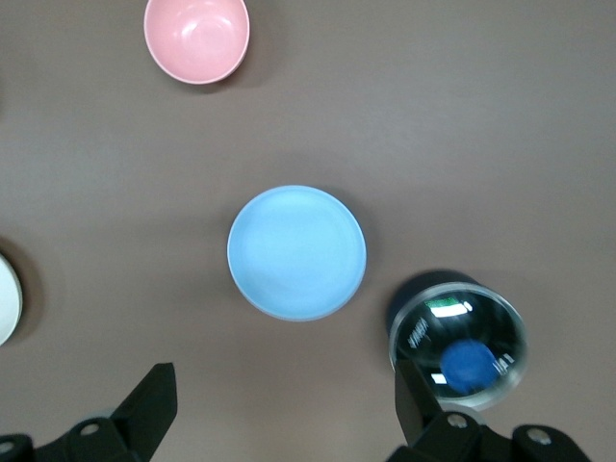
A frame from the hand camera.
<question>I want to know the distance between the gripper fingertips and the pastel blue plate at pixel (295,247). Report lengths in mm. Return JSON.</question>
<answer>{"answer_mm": 386}</answer>
